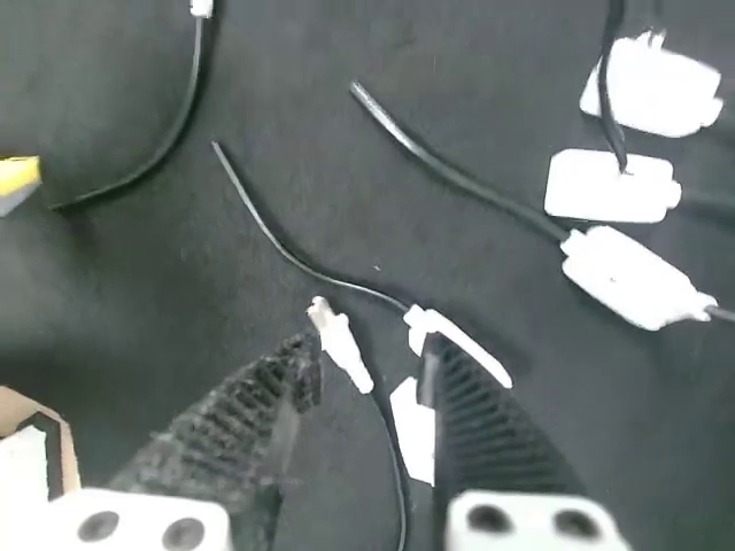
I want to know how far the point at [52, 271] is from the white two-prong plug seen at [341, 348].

151 mm.

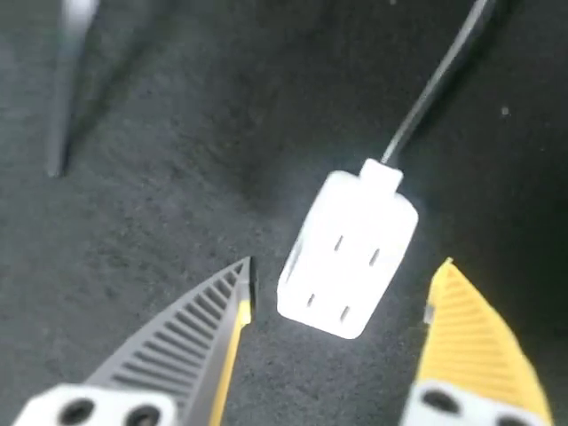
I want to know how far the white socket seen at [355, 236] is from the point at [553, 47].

79 mm.

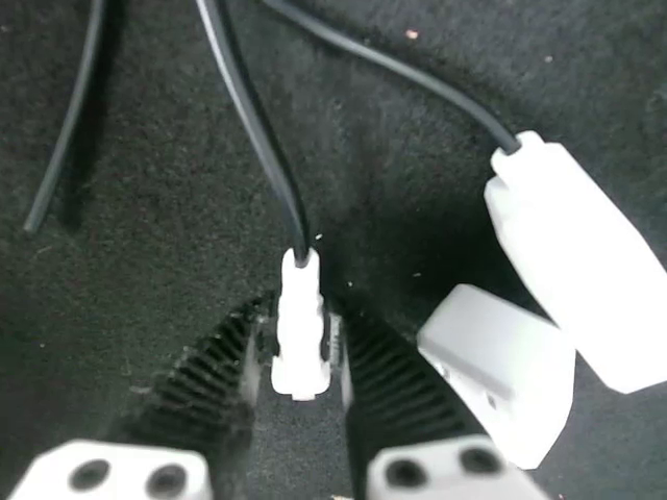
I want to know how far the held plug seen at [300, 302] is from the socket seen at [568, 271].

56 mm.

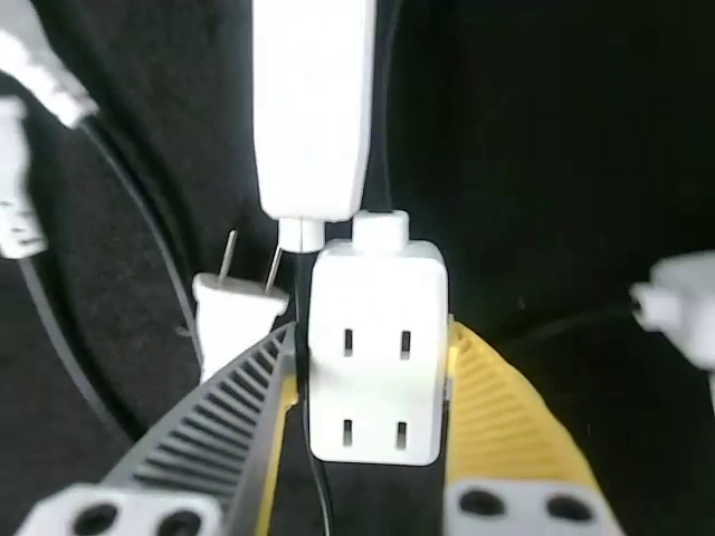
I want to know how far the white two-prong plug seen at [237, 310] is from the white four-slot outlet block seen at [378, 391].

41 mm.

